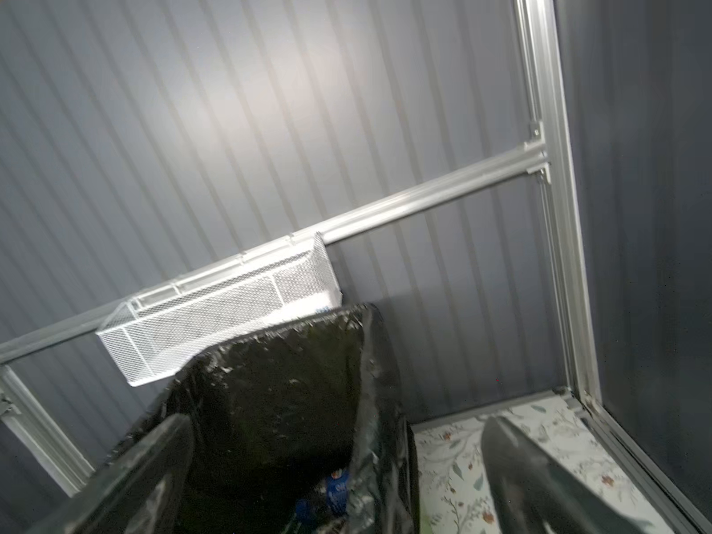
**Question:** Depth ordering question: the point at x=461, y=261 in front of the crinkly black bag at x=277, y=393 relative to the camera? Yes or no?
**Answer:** no

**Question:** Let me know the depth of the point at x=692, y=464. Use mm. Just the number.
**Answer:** 439

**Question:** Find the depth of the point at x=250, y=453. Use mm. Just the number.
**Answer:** 472

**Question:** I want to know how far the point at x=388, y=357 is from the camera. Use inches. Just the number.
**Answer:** 11.7

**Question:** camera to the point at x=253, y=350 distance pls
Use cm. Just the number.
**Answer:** 43.7

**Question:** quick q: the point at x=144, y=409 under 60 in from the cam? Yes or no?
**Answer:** yes

